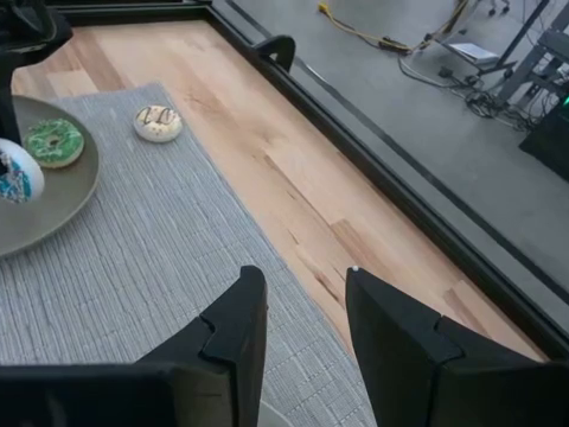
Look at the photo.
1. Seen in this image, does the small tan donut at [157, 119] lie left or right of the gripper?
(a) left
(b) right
a
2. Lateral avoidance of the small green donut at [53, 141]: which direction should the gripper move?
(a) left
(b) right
b
